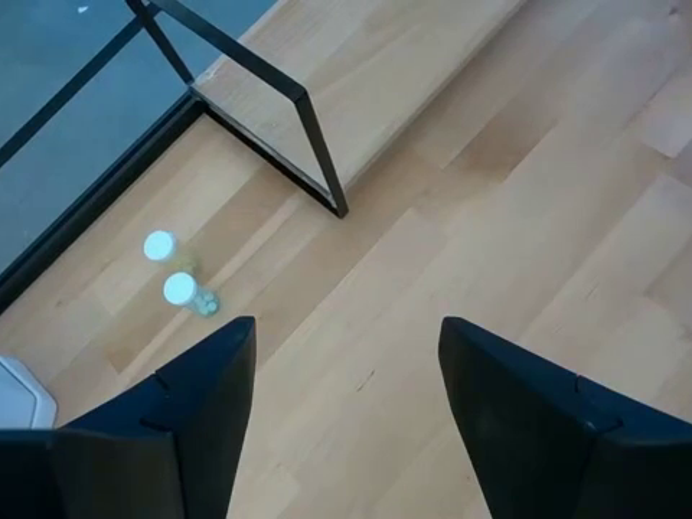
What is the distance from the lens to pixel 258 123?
42.6 centimetres

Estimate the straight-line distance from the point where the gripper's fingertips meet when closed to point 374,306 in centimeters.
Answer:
29.7

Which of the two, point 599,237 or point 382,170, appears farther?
point 382,170

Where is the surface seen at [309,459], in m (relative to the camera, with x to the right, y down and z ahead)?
(-0.030, 0.160, 0.371)

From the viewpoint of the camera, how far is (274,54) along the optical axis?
1.473ft

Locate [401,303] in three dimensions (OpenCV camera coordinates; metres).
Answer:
(0.046, 0.038, 0.404)

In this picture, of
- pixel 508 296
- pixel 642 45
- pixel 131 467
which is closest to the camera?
pixel 131 467

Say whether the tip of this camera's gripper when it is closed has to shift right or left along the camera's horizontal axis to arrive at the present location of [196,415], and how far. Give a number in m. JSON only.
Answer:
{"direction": "left", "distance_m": 0.022}

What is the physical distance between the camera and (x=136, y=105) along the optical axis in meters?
1.585

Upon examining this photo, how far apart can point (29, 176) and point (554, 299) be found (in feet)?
5.771

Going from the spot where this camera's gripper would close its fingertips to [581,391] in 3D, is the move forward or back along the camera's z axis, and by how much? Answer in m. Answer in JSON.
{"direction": "back", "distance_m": 0.037}

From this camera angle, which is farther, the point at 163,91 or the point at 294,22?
the point at 163,91

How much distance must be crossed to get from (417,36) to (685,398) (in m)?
0.363

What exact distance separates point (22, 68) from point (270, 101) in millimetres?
1867

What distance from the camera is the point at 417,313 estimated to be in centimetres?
39.9

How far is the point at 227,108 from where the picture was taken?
1.430 ft

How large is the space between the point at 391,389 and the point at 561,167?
24.4 cm

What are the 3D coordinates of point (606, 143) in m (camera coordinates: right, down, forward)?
(0.226, -0.101, 0.428)

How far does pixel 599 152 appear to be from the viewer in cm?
42.6

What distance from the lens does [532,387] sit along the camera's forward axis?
0.074 metres

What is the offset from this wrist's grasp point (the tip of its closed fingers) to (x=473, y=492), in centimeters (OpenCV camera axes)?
(9.4, 15.3, 24.2)

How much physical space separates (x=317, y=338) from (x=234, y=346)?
1.043ft

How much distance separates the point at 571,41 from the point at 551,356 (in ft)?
0.996

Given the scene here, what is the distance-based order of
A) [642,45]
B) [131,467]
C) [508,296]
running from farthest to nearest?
[642,45] > [508,296] > [131,467]

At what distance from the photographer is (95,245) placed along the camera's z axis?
45.7 centimetres

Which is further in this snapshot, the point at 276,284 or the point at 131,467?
the point at 276,284

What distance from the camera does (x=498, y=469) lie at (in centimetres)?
8.3
